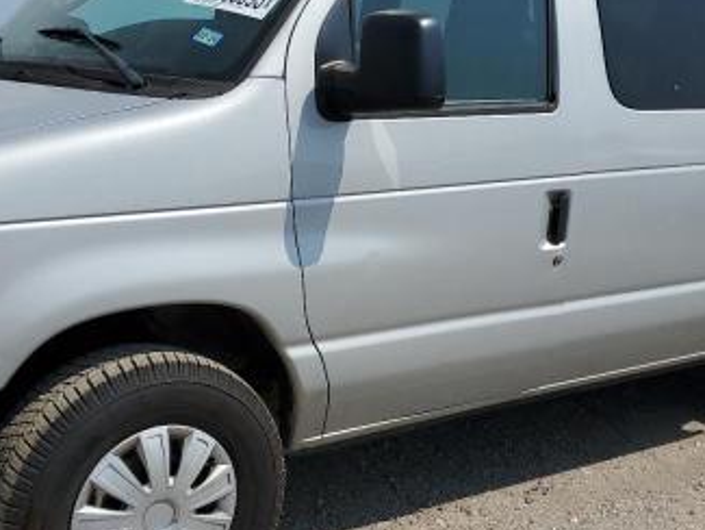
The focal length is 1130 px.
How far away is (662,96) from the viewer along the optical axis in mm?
3968

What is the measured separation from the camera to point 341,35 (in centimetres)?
314

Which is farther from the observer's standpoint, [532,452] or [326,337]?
[532,452]

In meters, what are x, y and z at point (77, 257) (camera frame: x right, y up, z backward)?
(-0.66, 0.02, -2.69)

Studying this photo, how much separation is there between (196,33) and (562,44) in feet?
3.91

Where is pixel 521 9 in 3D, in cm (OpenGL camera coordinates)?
(53, 80, -361)

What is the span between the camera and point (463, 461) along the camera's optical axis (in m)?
4.48

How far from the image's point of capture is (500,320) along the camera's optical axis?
359 cm

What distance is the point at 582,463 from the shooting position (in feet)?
14.9

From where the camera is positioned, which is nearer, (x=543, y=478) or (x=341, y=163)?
(x=341, y=163)

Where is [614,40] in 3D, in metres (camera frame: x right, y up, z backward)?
(0.87, 0.75, -3.81)

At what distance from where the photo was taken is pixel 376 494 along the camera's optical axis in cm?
413

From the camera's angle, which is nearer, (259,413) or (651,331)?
(259,413)

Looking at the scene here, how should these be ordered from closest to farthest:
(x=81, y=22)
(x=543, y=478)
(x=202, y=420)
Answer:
(x=202, y=420) < (x=81, y=22) < (x=543, y=478)

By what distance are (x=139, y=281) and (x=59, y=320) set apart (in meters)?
0.22

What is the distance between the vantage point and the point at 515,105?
139 inches

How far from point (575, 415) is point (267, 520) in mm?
2315

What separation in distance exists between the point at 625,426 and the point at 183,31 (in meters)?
2.82

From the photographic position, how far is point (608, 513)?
13.4ft

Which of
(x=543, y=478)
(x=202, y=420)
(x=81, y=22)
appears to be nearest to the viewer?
(x=202, y=420)

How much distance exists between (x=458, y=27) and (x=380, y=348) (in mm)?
1015

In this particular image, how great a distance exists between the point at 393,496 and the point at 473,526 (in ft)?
1.14

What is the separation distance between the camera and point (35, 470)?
268cm
